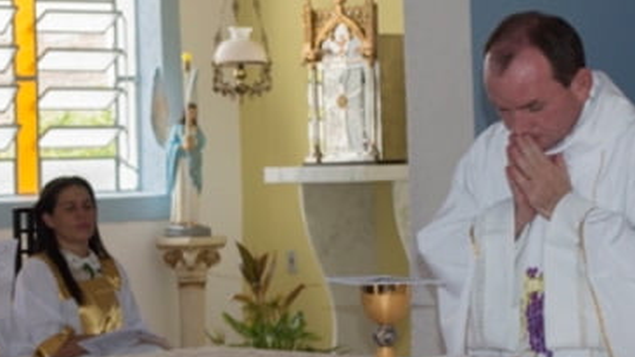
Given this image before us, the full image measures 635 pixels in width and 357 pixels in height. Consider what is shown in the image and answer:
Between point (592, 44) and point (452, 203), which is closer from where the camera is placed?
point (452, 203)

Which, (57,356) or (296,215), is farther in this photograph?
(296,215)

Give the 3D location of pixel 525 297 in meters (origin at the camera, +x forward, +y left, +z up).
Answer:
(3.69, -0.43, -0.25)

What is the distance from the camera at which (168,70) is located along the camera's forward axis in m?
11.3

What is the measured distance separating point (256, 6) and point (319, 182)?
149 cm

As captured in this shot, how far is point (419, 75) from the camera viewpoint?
551 centimetres

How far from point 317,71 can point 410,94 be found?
515 centimetres

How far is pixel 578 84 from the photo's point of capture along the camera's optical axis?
3678 millimetres

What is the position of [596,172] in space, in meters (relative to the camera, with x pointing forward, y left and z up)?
(3.67, -0.58, 0.01)

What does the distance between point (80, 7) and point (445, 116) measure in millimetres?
6309

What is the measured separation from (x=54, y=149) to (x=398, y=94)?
7.97 feet

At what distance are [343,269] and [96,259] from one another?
14.7 ft

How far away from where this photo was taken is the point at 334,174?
33.6 ft

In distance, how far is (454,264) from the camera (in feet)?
12.6

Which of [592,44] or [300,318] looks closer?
[592,44]

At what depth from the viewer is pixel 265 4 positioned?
11.4m

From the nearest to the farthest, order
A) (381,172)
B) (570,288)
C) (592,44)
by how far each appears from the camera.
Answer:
(570,288) < (592,44) < (381,172)

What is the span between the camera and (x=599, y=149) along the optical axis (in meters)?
3.67

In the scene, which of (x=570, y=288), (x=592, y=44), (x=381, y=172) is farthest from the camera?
(x=381, y=172)

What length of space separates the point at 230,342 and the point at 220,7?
7.22 feet

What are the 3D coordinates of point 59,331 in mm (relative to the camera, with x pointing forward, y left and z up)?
(6075, 902, -536)

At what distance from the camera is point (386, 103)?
10269 millimetres

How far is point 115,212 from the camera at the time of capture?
438 inches
